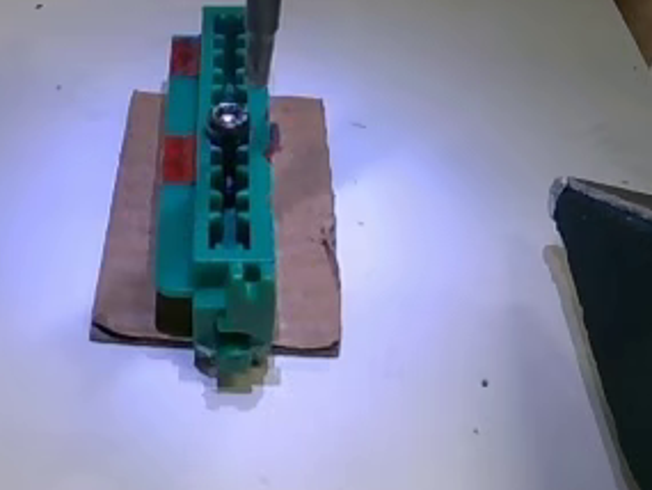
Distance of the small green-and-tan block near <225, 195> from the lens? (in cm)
Around 10 centimetres
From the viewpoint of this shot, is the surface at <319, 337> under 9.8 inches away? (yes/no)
Yes
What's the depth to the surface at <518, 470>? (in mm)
Around 99 millimetres
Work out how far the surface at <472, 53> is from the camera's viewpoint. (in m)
Around 0.14 metres
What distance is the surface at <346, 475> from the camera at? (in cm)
Around 10 centimetres
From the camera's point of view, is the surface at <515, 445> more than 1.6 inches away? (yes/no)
Yes
